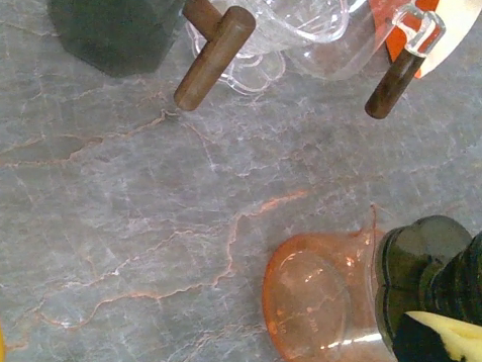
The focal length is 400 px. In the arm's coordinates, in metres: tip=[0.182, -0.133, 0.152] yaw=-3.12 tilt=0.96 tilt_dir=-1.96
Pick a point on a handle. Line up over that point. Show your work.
Handle: pixel (227, 32)
Spot straight below the gripper: (67, 346)
Offset right in the image ~ 0.053 m
Offset up in the image ~ 0.166 m
Image right, in the arm's axes = (cos(yaw), sin(yaw)) = (cos(-3.12), sin(-3.12)) = (-1.000, -0.022)
Image up, in the arm's axes = (-sin(yaw), cos(yaw)) = (0.022, -1.000)
Move = offset right * image right + offset up * image up = 0.053 * (-1.000, -0.022) + 0.166 * (0.022, -1.000) = (-0.049, -0.167) m
New position = tip + move = (0.182, -0.133) + (-0.049, -0.167) = (0.133, -0.300) m
Length of the move = sqrt((-0.049)**2 + (-0.167)**2) = 0.174 m
Already lined up (within 0.02 m)? 0.174 >= 0.02, so no
